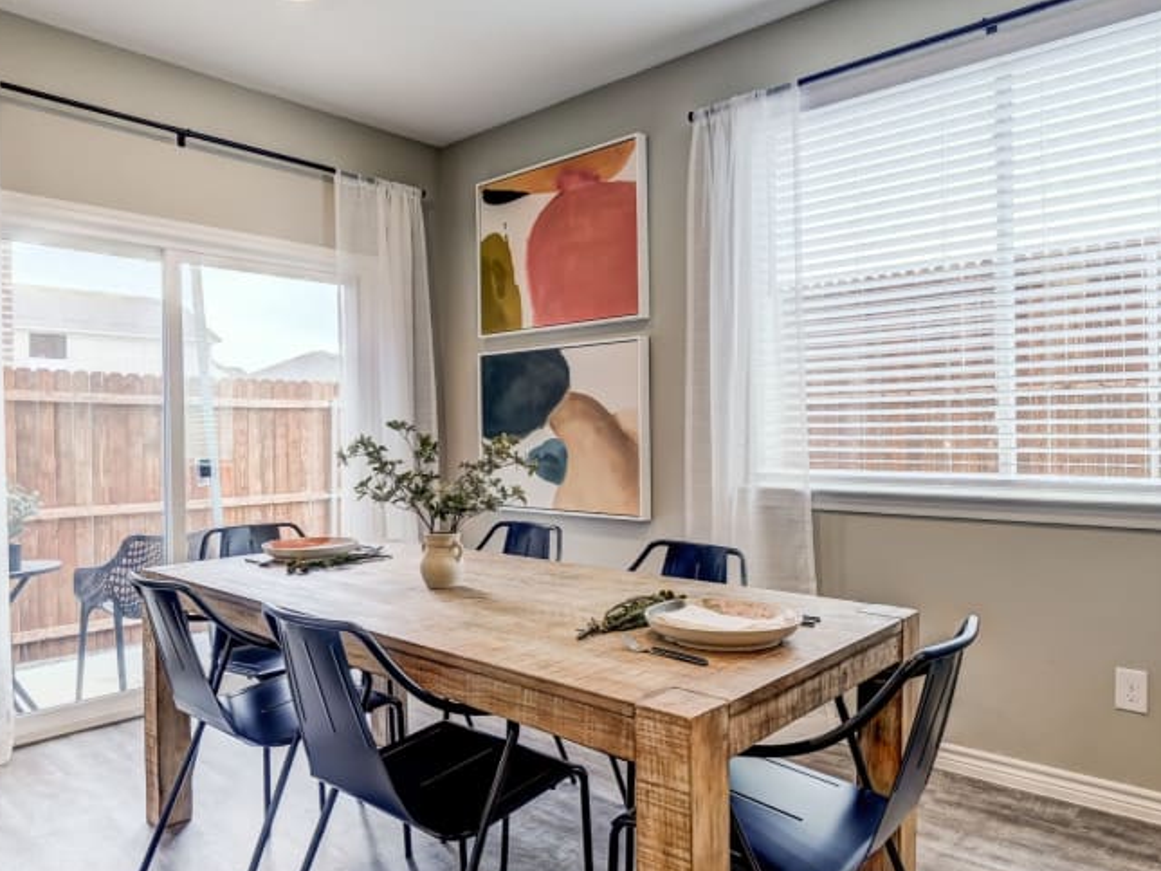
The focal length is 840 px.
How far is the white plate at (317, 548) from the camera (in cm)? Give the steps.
Edge pixels: (264, 552), (359, 547)
Physical size ≈ 29.9 cm
Size in the image = √((359 − 264)² + (552 − 547)²) = 95 px
Depth = focal length × physical size / size in the image = 840 × 29.9 / 95 = 264.4 cm
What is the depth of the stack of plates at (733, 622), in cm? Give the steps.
Edge pixels: (647, 625), (800, 625)
Physical size ≈ 28.7 cm
Size in the image = 800 − 647 = 153 px
Depth = focal length × physical size / size in the image = 840 × 28.7 / 153 = 157.6 cm
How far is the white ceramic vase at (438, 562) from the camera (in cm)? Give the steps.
Edge pixels: (441, 533), (441, 590)
Physical size ≈ 14.9 cm
Size in the image = 590 − 533 = 57 px
Depth = focal length × physical size / size in the image = 840 × 14.9 / 57 = 219.6 cm
